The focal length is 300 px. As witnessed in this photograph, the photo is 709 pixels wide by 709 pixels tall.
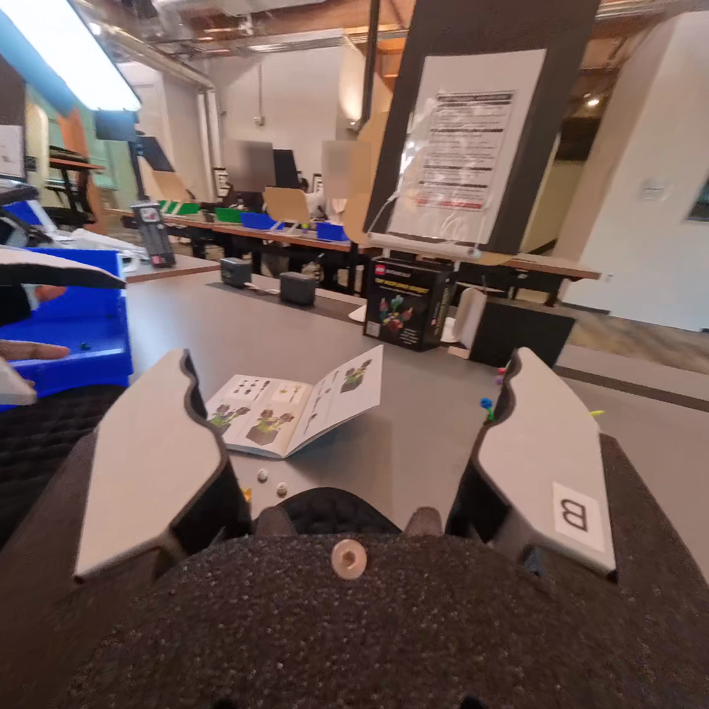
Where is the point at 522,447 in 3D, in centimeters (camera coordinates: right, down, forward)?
(4.2, 2.3, 7.5)

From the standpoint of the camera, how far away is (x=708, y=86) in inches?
116.00

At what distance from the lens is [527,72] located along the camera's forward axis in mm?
455

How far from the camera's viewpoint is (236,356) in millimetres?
415

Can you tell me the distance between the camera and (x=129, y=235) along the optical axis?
4.983 metres

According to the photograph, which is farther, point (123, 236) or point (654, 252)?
point (123, 236)

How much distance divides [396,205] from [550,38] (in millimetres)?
307

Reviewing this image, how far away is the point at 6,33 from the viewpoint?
715 millimetres

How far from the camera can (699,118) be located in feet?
9.981

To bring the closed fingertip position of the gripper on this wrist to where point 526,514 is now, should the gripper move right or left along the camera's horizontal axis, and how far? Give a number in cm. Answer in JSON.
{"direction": "right", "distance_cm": 3.7}

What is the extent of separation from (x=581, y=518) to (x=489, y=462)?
1.9 cm

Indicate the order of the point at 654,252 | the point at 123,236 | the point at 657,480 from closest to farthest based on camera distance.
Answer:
the point at 657,480 < the point at 654,252 < the point at 123,236

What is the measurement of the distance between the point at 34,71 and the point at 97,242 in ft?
1.574

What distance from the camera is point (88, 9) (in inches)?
133.14

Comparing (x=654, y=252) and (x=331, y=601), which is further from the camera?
(x=654, y=252)

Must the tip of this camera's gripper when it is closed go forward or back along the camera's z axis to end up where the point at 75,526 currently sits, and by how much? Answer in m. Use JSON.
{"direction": "back", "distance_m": 0.087}

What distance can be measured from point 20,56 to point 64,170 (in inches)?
134.78

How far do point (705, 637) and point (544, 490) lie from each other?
2.7cm

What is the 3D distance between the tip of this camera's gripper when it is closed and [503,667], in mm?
118

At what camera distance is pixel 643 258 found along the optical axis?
3.605 m

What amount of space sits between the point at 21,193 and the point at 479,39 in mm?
971

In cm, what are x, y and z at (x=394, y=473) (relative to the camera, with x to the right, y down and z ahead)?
(3.5, 10.3, 25.7)

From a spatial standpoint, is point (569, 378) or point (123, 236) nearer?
point (569, 378)

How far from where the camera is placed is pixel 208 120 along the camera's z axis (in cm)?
492.5

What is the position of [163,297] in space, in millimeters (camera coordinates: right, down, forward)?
(-391, -117, 608)

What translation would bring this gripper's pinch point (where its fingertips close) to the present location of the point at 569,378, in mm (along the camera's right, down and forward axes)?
(343, 46, 328)

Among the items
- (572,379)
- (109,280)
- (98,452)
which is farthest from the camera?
(572,379)
